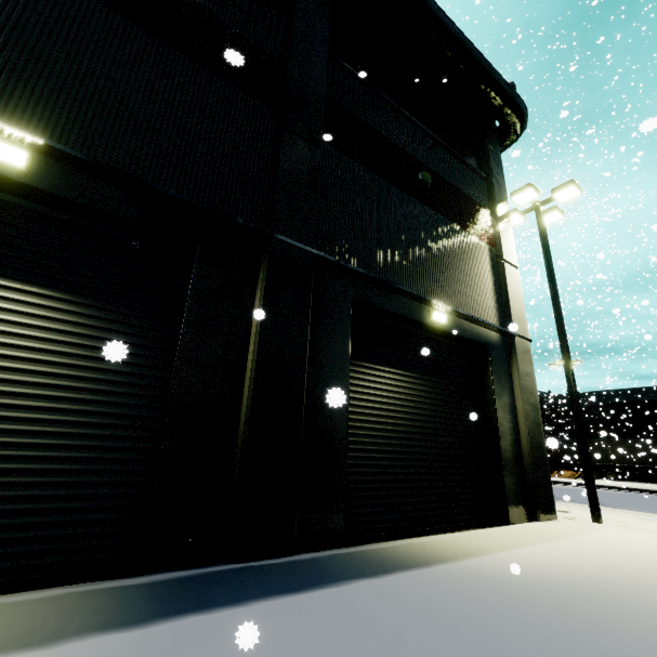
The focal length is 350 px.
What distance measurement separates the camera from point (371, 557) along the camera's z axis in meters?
4.97

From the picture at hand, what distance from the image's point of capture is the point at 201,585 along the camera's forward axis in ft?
12.2

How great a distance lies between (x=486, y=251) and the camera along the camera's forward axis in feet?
36.1

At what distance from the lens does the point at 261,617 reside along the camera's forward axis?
122 inches

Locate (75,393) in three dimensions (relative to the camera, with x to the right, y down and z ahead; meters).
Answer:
(-3.17, 0.80, 4.30)

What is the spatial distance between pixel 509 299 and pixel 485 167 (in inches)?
205

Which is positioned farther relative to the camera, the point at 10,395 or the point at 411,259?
the point at 411,259

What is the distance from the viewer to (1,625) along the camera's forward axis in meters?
2.72

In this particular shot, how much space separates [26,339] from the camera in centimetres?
414

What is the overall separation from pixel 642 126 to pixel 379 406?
19.4 ft

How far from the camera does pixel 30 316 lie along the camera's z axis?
4219mm

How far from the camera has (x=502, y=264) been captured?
36.3ft

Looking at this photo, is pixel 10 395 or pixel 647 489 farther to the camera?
pixel 647 489

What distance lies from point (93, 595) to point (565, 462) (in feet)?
148

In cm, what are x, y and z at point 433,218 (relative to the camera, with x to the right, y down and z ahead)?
(292, -309, 963)

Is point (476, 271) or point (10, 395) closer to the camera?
point (10, 395)

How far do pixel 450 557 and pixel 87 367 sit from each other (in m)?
5.78

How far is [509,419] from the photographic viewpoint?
9.40 metres

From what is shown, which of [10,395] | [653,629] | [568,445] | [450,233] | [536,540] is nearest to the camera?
[653,629]

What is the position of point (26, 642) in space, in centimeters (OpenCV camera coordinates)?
(-221, 229, 253)

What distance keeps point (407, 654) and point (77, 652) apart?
2.39m

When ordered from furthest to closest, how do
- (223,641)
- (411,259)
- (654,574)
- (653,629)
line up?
(411,259) → (654,574) → (653,629) → (223,641)

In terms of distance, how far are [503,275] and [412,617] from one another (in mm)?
10030
